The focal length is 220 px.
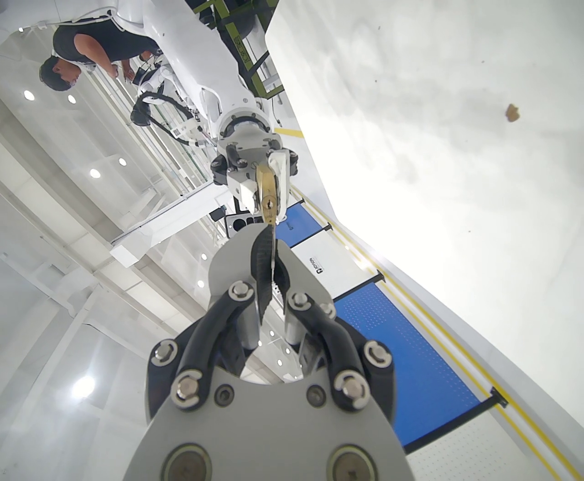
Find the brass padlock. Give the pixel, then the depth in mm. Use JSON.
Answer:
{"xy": [268, 197], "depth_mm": 164}

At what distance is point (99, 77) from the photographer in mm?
3920

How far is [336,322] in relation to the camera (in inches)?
3.24

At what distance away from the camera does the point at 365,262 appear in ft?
9.33

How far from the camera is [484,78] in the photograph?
0.16 meters

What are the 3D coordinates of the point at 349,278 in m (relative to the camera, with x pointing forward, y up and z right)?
(2.780, -0.445, 0.932)

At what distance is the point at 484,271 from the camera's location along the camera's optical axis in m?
0.27

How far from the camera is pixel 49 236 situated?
2.97m

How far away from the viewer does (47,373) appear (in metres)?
2.18

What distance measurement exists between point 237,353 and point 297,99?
635 mm

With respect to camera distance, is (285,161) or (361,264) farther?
(361,264)

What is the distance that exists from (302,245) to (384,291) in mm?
1580

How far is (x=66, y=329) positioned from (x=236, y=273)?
12.402ft

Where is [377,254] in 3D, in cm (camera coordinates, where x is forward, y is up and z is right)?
(243.4, -12.5, 113.7)

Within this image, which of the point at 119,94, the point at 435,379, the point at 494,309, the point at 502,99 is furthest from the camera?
the point at 119,94

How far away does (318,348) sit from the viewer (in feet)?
0.25

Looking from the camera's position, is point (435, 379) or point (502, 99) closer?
point (502, 99)

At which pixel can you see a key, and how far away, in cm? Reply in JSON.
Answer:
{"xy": [273, 248], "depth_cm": 11.9}

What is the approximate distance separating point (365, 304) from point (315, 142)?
221.0 centimetres
